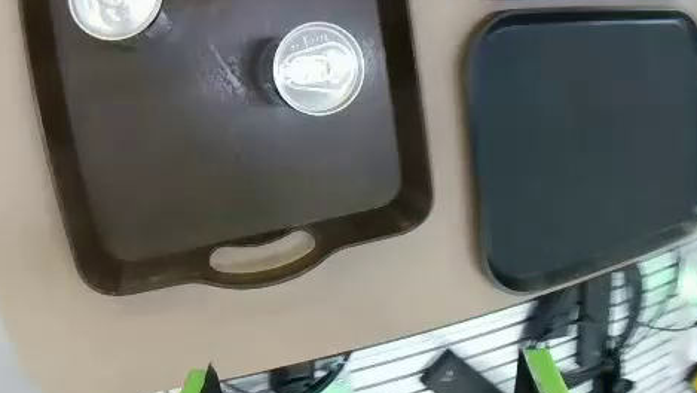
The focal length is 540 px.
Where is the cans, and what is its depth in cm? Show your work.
Pixel: (318, 69)
Edges: (272, 69), (364, 69)
Apparent size = 364 - 272 = 92 px
Physical size: about 5.2 cm
Depth = focal length * physical size / apparent size = 540 * 5.2 / 92 = 30.5 cm
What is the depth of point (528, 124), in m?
0.46
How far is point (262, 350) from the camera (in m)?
0.46
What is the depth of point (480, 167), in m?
0.46
